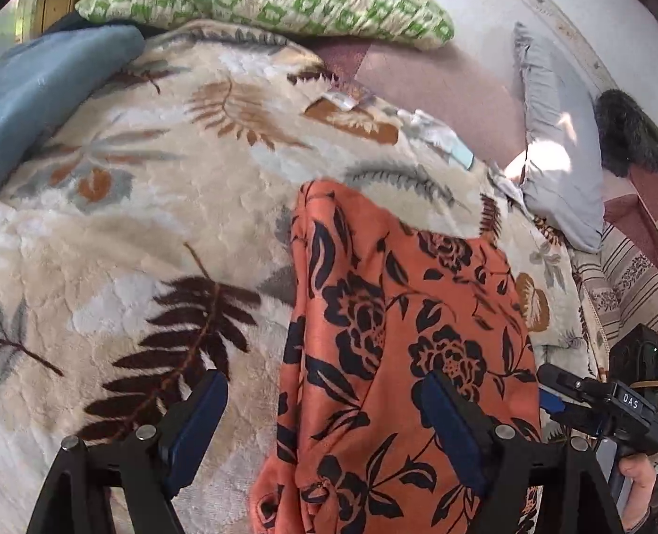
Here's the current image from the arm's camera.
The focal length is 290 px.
Input: If you measured straight from the point at <546, 310> to the point at <524, 184> with a ruler, what would you get? (Unit: inches) Number only.
Output: 12.1
Input: In the actual world, the point at <181, 204> is how far from the point at <189, 112>? (Unit: inches) Number only.
Output: 5.6
Input: depth from camera for the point at <524, 184>
(Unit: inches) Number only.
Output: 21.3
Input: What is the depth value of the point at <546, 310>? (Unit: inches) Number only.
Output: 15.8
Input: Out of the point at <181, 204> and the point at <397, 348>, which one is the farther away?
Output: point at <181, 204>
Input: Say the depth of the point at <323, 157>. (Unit: inches) Number only.
Output: 12.2
Input: How far apart are the point at <323, 157> and the point at <397, 348> in real space, point to point? (Unit: inches) Number only.
Output: 9.3
